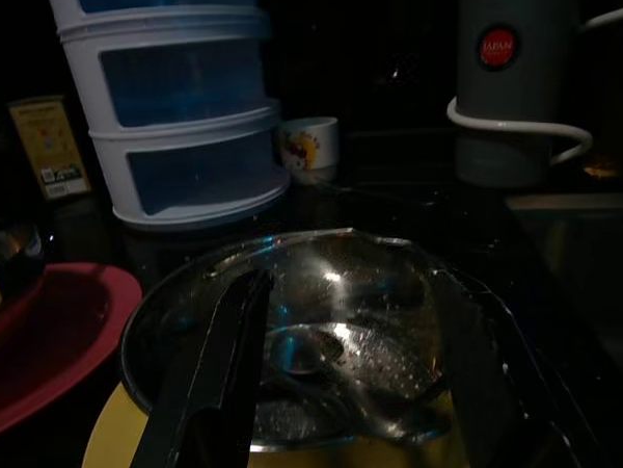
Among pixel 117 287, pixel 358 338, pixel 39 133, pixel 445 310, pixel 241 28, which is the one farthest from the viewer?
pixel 39 133

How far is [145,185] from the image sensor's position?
49.8cm

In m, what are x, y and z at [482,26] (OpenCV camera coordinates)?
(0.183, -0.222, 0.443)

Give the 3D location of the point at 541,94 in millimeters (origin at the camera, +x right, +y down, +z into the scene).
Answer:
(251, -152, 449)

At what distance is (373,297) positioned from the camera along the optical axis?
0.25 metres

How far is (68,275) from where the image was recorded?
1.252ft

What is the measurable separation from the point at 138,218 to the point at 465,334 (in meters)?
0.47

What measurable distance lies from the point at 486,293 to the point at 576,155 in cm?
50.0

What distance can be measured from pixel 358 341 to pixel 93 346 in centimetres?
17.5

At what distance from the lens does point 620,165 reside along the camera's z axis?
50.1cm

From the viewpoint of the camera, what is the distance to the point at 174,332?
0.21 metres

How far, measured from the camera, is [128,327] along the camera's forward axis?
0.19 metres

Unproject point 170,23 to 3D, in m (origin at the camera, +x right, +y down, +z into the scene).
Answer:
(-0.135, -0.203, 0.409)

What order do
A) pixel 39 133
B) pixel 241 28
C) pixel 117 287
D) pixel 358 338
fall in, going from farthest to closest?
1. pixel 39 133
2. pixel 241 28
3. pixel 117 287
4. pixel 358 338

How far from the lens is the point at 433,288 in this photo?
0.354ft

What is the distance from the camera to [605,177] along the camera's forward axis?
509 mm

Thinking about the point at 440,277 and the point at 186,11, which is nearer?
the point at 440,277

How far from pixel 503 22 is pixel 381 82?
0.21m

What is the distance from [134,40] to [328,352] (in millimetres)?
349

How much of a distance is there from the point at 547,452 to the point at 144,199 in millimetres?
493

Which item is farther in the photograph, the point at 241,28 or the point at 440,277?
the point at 241,28

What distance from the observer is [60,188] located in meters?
0.64

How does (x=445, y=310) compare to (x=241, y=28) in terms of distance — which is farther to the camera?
(x=241, y=28)
